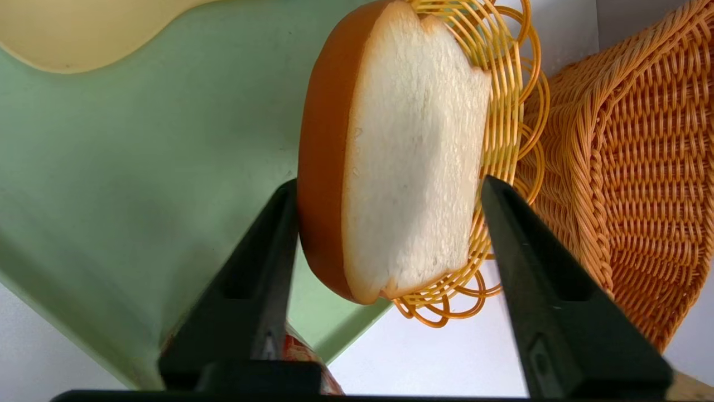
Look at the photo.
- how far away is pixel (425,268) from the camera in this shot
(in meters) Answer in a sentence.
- Pixel (425,268) sits 0.155 m from the camera.
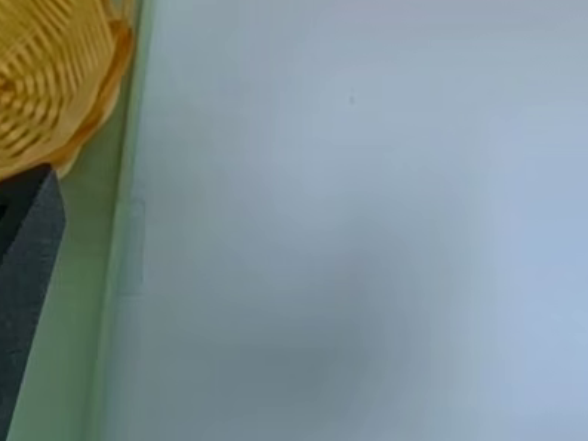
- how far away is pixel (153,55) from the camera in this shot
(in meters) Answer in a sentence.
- Pixel (153,55) sits 0.323 m from the camera.
